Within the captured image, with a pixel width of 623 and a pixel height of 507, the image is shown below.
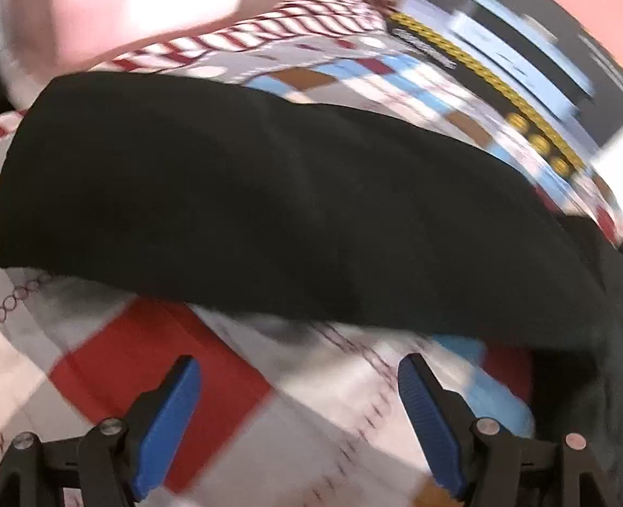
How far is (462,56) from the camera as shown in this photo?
1.404 feet

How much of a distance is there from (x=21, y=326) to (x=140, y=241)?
0.062 meters

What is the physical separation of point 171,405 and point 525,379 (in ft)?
0.663

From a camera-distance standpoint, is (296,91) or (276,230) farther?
(296,91)

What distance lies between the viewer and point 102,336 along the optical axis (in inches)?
4.03

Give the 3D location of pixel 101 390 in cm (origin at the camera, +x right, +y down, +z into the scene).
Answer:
(-7.3, 4.7, 9.2)

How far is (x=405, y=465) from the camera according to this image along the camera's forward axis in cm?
11.6

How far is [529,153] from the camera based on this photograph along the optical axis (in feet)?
1.265

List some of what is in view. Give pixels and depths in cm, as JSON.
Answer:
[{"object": "sheet", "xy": [315, 439], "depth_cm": 11.1}]

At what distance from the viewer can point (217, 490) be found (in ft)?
0.287

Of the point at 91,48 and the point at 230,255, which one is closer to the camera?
the point at 230,255

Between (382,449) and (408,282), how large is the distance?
71mm

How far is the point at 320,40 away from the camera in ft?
1.072

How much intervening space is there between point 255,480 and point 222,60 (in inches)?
11.40

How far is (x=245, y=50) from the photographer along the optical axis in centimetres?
26.1

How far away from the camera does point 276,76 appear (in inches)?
9.66

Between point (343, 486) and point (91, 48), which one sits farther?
point (91, 48)

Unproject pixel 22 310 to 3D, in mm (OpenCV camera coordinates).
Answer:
(-113, 21, 92)
